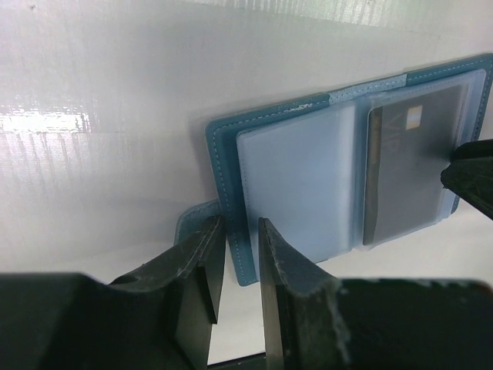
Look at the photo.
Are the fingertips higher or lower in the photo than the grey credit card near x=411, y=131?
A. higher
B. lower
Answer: B.
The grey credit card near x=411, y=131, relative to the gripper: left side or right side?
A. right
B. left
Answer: A.
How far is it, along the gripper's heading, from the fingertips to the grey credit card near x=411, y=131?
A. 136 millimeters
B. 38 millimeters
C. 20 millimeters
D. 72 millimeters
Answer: B.
